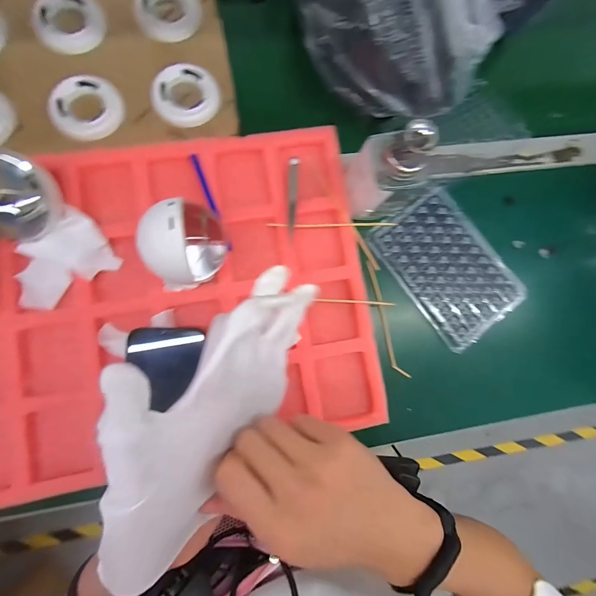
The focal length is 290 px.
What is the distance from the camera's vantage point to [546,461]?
1132mm

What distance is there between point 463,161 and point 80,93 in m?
0.45

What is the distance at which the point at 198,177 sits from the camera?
304 millimetres

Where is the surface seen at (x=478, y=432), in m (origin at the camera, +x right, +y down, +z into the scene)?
(0.696, 0.521, 1.137)

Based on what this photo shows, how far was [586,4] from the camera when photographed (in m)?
0.58

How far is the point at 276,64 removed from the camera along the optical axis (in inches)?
16.28

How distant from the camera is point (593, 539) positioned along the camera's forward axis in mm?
1089

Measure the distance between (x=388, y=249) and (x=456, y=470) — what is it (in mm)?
1155

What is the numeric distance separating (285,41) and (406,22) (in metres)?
0.21

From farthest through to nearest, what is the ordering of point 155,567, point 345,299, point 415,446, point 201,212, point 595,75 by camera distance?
1. point 415,446
2. point 595,75
3. point 345,299
4. point 201,212
5. point 155,567

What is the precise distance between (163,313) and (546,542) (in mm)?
1584

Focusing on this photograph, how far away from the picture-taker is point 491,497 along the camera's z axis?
3.616 ft

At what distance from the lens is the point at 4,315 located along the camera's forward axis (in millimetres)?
287

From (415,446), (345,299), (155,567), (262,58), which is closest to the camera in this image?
(155,567)

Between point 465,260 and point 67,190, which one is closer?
point 67,190

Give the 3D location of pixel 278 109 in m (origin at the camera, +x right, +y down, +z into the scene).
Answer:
(-0.029, -0.281, 0.438)

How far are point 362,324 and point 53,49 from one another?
47.3 cm

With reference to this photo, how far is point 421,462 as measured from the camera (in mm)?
1063

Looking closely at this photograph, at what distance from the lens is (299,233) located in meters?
0.32

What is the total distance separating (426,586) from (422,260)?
284mm

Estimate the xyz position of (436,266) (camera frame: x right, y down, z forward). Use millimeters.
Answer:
(163, -38, 346)

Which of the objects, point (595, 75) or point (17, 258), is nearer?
point (17, 258)

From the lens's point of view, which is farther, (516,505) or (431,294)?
(516,505)
